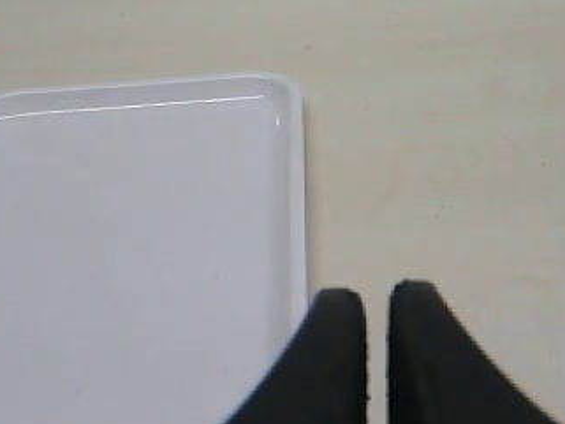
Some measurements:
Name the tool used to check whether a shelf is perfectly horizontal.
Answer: A spirit level
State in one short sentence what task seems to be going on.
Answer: The gripper is over a tabletop beside an empty tray, but the exact task isn't clear.
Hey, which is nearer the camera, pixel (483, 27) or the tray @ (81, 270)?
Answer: The tray @ (81, 270)
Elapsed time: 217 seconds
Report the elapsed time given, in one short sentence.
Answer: The elapsed time is 217 seconds.
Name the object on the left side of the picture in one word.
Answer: Tray
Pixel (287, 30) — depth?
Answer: 23.7 inches
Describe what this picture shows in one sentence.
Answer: A shallow white tray with a rounded corner lies on a pale, wood-like surface, with two dark gripper fingers at the bottom of the view.
